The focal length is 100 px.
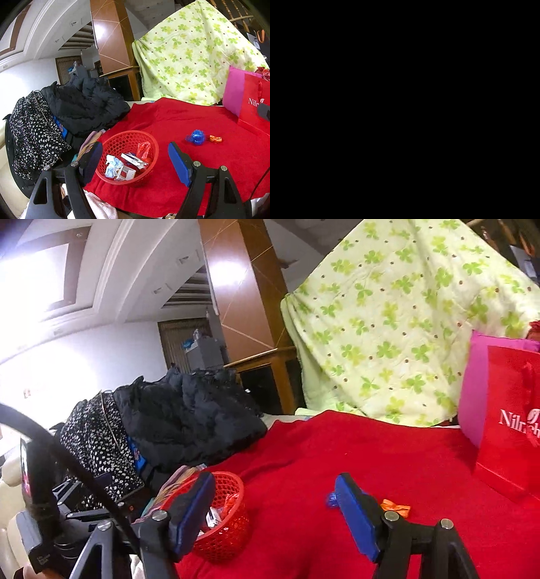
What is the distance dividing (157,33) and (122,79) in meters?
0.72

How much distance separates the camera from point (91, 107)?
2.311 ft

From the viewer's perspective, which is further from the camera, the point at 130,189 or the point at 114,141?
the point at 114,141

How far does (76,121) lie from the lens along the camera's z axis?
505 mm

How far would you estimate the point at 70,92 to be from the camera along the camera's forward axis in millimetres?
669

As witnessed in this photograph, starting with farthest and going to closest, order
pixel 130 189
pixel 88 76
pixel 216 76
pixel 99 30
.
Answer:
pixel 88 76 → pixel 99 30 → pixel 216 76 → pixel 130 189

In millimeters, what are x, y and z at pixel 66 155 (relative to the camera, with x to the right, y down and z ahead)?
(-364, 214, 438)

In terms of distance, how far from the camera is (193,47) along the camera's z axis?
2.686 feet

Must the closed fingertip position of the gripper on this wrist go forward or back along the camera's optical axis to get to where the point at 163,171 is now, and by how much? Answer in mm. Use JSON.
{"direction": "forward", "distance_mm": 231}

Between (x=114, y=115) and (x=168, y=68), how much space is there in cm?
79.4

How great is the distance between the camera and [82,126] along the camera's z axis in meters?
0.52

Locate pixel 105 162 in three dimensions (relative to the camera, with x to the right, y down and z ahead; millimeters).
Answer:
(-117, 186, 373)

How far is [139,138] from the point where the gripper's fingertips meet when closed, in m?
0.30

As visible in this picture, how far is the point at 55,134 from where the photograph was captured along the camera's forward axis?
39.9cm

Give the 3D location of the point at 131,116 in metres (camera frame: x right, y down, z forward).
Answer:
(-0.029, 0.003, 0.829)

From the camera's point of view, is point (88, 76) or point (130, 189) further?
point (88, 76)

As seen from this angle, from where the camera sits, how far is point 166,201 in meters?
0.25

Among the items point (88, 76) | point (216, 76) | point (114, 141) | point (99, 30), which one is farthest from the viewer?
point (88, 76)

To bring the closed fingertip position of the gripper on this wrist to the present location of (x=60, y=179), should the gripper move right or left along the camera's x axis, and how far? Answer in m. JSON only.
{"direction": "left", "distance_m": 0.062}

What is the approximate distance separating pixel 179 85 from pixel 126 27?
0.96 m

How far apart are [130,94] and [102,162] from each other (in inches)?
35.84

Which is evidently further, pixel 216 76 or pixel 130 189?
pixel 216 76

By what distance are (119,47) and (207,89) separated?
1038 mm

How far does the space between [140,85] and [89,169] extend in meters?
1.22

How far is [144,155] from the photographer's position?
0.36m

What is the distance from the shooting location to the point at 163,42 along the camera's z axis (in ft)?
3.07

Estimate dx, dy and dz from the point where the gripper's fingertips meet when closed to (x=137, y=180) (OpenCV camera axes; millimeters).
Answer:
(6, 140, 110)
